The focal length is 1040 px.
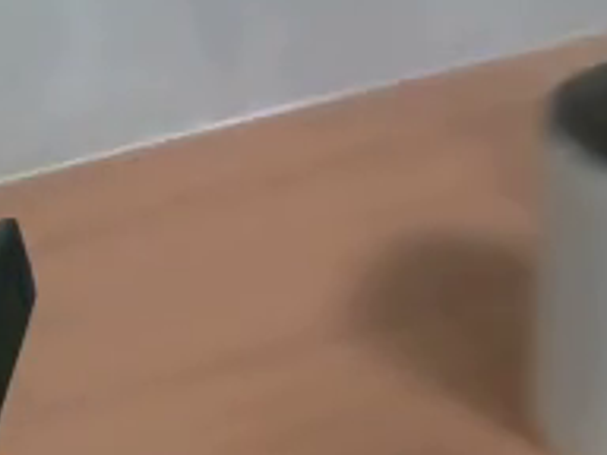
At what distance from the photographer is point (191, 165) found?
0.930 metres

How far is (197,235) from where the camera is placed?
83.2 cm

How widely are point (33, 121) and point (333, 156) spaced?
0.875 ft

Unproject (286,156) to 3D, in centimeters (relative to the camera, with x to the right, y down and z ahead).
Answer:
(-1.5, -6.3, 92.3)

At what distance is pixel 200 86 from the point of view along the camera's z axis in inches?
37.97

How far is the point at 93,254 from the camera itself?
0.826 metres

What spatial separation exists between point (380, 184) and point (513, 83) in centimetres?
21.5

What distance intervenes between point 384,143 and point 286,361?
0.303 metres

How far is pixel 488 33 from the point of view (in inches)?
41.47

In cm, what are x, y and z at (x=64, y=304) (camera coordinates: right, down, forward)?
(-17.7, 5.8, 77.0)

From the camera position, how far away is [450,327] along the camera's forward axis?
2.293 feet

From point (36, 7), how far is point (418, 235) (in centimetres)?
37.1

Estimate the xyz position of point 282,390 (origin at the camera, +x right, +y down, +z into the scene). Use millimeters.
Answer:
(-13, 105, 662)

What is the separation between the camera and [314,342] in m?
0.699

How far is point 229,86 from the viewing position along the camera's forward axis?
0.975m

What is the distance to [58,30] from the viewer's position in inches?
35.03

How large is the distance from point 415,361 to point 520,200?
0.694 feet

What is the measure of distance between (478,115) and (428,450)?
431mm
